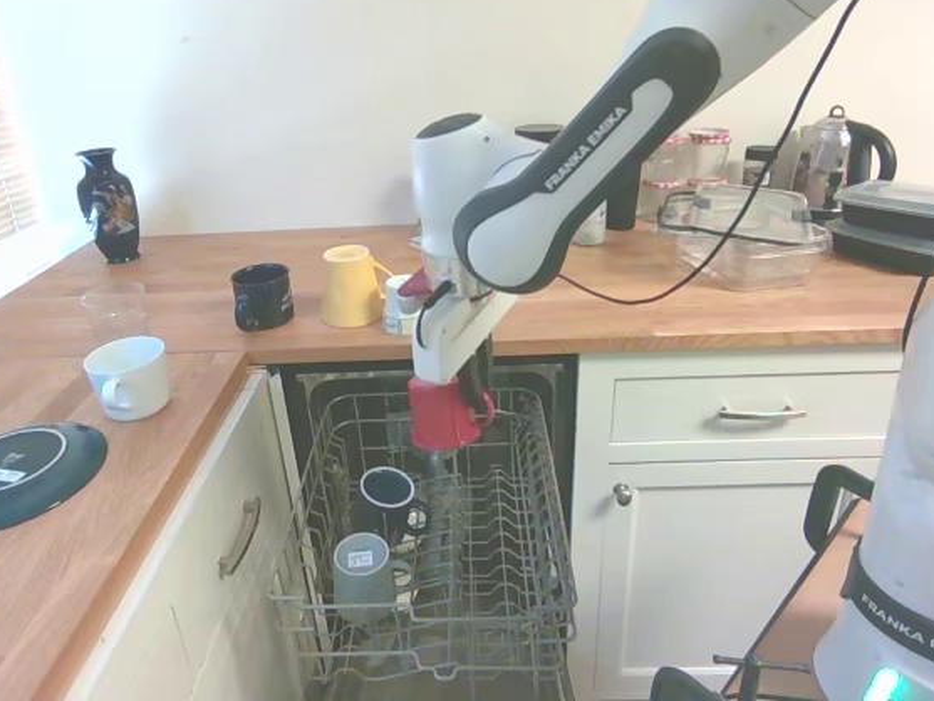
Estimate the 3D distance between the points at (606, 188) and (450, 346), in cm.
25.2
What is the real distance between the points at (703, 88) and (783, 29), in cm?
6.9
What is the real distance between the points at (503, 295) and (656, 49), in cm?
37.3
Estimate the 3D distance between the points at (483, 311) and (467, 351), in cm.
5.3
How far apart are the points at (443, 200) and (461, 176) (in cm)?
3.0
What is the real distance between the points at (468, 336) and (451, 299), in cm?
5.1
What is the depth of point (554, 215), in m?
0.538
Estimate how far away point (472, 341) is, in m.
0.742
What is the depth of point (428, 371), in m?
0.709
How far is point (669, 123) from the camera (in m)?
0.484
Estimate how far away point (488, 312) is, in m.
0.767
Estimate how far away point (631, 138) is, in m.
0.495
